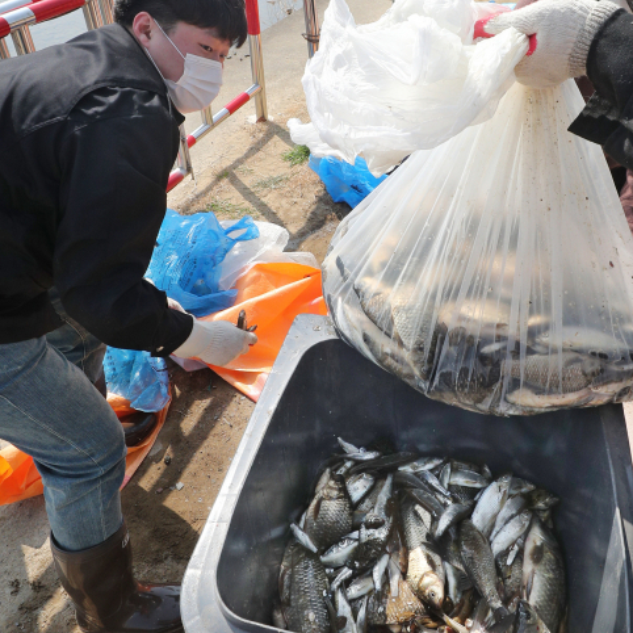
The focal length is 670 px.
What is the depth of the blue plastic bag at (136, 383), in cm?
249.0
